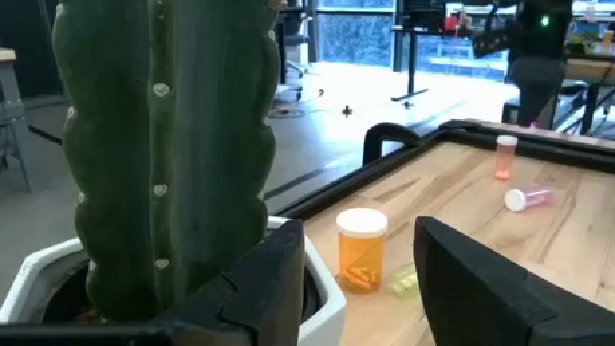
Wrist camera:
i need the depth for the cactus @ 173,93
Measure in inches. The cactus @ 173,93 sits about 4.8 inches away.
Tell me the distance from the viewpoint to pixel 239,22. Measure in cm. Close to 13.4 centimetres.
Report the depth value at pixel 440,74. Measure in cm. The camera is 466.2 centimetres from pixel 440,74.
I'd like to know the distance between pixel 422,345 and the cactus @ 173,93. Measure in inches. Just about 11.5 inches.
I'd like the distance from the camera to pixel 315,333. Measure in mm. About 160 millimetres from the camera.
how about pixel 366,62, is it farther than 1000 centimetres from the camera No.
